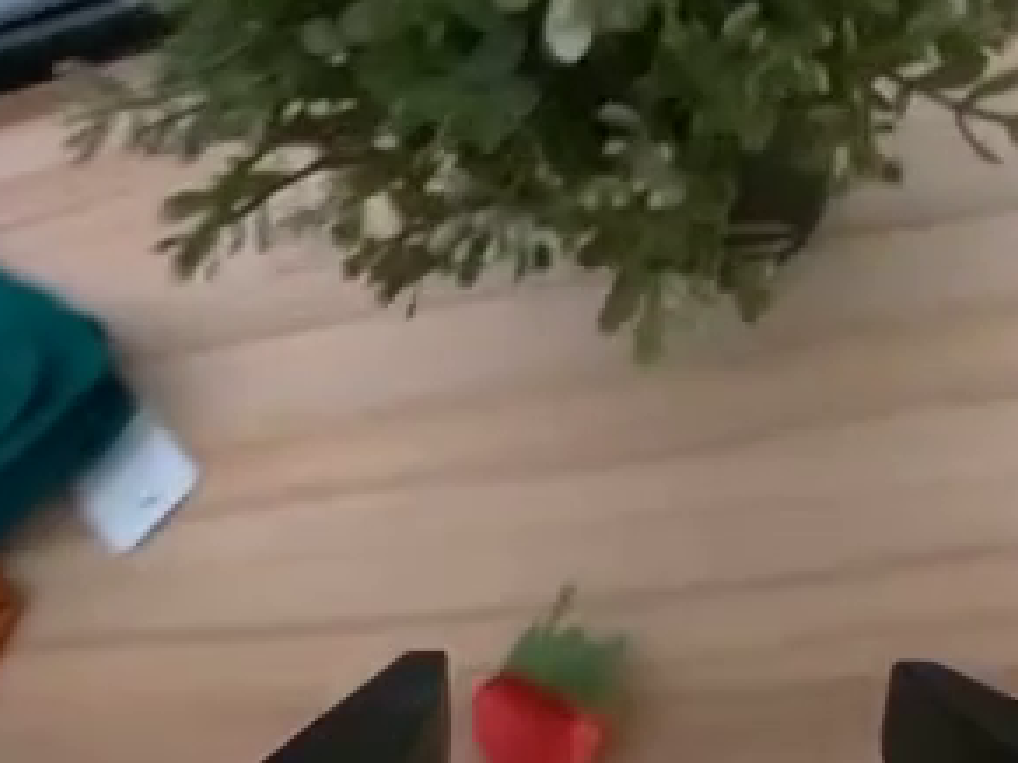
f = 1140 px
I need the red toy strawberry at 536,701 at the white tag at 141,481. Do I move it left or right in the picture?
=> left
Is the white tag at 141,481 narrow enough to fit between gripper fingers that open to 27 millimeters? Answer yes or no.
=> no
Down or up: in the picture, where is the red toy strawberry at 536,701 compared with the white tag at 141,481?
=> down
